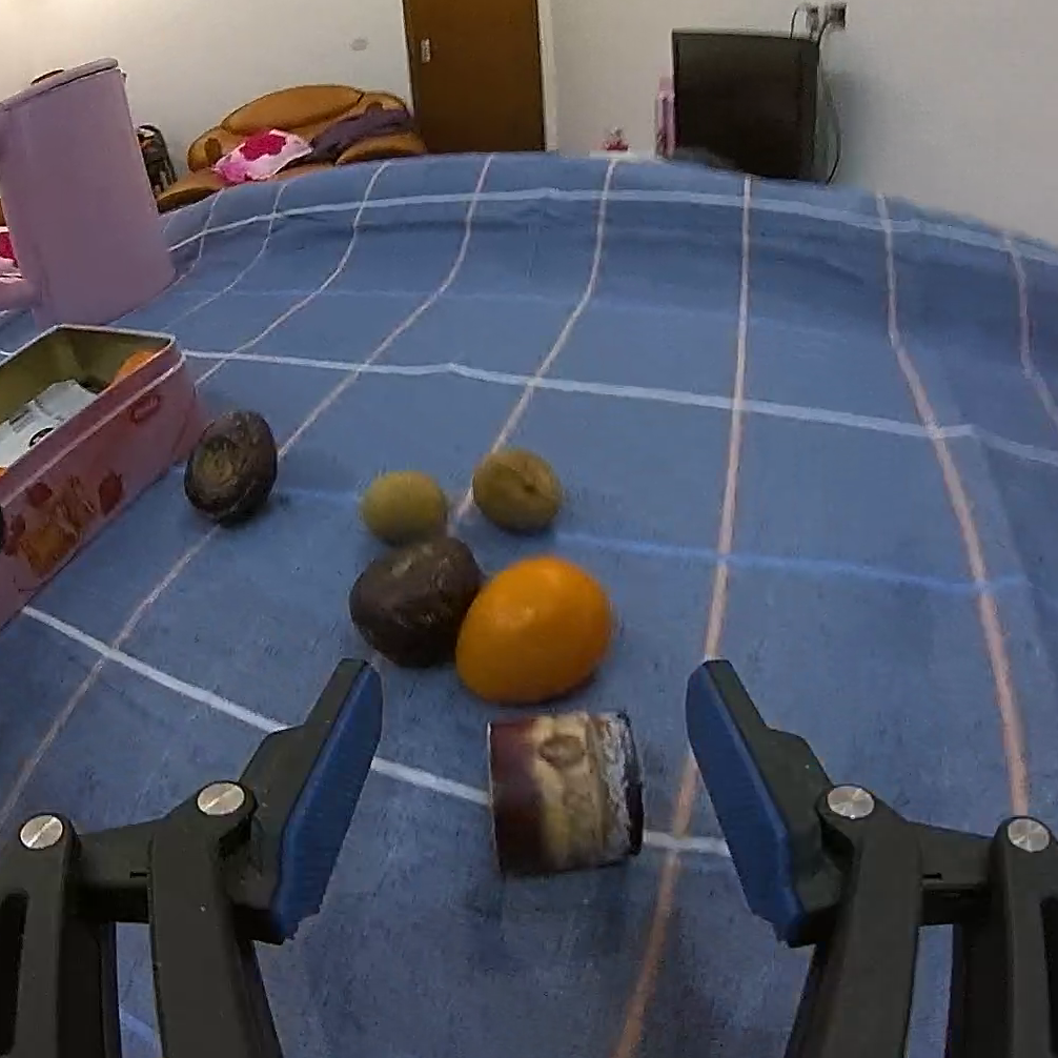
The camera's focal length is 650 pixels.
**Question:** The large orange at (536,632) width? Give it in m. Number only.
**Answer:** 0.034

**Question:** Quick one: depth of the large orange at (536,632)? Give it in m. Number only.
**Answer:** 0.151

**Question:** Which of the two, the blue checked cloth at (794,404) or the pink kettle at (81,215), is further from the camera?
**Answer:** pink kettle

